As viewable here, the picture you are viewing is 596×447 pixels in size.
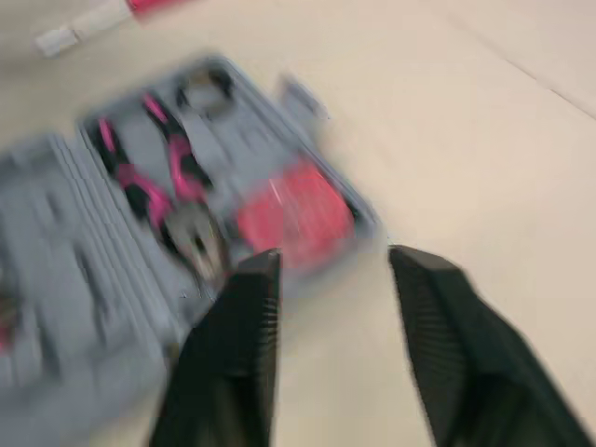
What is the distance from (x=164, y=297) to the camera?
193mm

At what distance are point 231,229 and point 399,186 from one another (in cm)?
10.8

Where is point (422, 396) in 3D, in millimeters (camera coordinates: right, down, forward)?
(26, 37, 77)

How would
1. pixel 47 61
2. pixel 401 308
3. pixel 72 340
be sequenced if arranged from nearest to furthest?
pixel 401 308
pixel 72 340
pixel 47 61

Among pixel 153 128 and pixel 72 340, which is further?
pixel 153 128

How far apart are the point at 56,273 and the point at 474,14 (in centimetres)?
38.1

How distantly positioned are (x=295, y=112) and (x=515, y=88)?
170mm

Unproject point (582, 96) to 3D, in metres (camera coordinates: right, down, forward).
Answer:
(0.205, -0.092, 0.263)

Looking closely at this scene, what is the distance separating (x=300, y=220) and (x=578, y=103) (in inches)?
8.75

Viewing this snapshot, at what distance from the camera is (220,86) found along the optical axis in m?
0.279

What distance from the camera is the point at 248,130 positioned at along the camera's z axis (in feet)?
0.845

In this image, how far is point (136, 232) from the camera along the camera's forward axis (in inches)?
8.57

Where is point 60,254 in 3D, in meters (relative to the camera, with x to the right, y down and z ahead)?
(-0.137, 0.018, 0.209)

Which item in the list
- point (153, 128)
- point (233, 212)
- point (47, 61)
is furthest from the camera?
point (47, 61)

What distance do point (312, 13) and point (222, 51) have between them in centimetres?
9.4

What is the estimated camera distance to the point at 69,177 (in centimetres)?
24.2

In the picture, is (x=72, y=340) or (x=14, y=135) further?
(x=14, y=135)

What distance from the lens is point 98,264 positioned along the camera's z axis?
203 mm

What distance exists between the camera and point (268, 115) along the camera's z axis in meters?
0.254

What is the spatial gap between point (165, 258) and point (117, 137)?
0.110m

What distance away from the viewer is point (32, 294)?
0.663 ft

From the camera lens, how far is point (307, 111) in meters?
0.235

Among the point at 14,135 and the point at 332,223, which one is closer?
the point at 332,223
